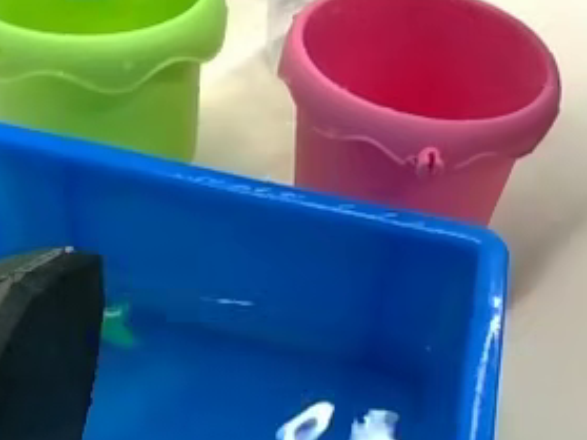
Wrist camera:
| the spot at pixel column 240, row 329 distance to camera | 32 centimetres |
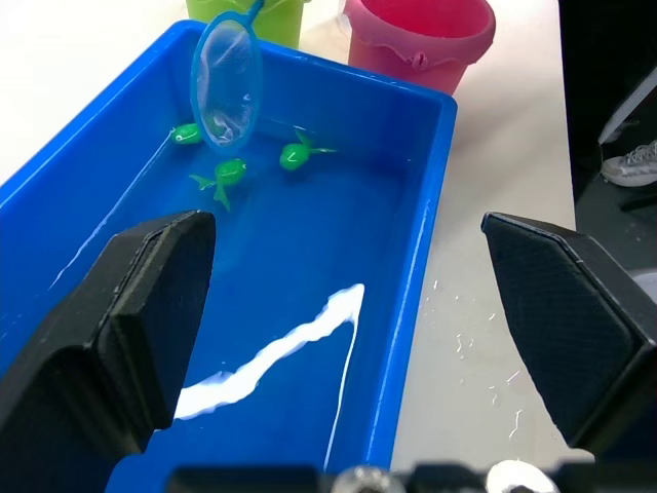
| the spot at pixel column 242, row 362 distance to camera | 21 centimetres |
